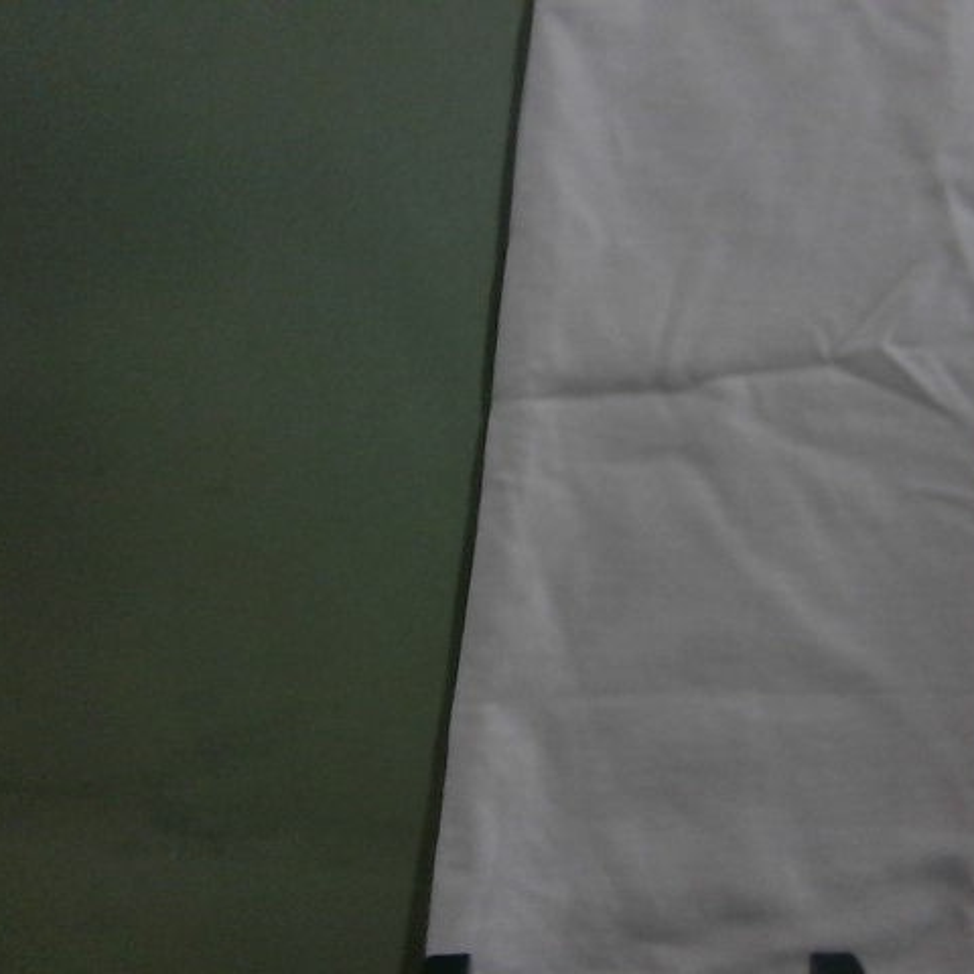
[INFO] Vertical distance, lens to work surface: 18.9 cm
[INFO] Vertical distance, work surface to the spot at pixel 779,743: 0.0 cm
